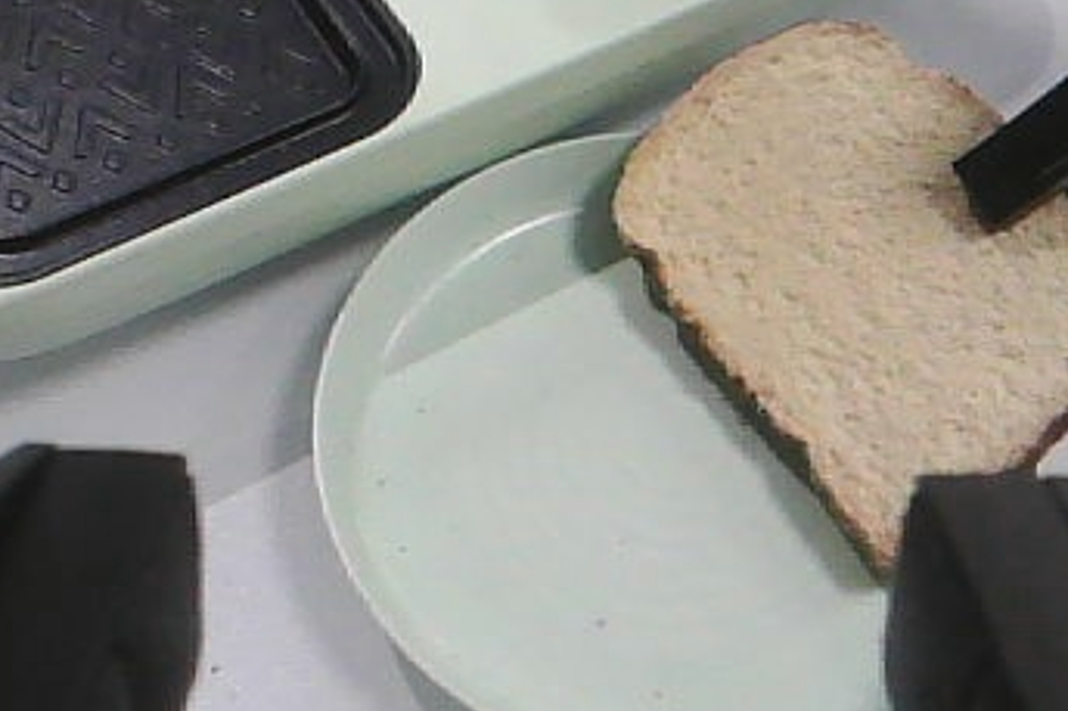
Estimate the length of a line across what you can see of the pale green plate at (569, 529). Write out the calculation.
True size ~ 10.9 cm
Opposite edges: (379, 619), (740, 418)
Size in pixels = sqrt((740 - 379)**2 + (619 - 418)**2) = 413 px
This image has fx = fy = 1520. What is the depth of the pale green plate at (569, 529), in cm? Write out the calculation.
Distance = focal length * true size / size in pixels = 1520 * 10.9 / 413 = 40.1 cm
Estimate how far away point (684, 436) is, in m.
0.401
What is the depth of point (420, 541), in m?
0.380
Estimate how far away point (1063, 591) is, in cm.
9.4
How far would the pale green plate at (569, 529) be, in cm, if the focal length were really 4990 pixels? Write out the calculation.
Distance = focal length * true size / size in pixels = 4990 * 10.9 / 413 = 131.7 cm
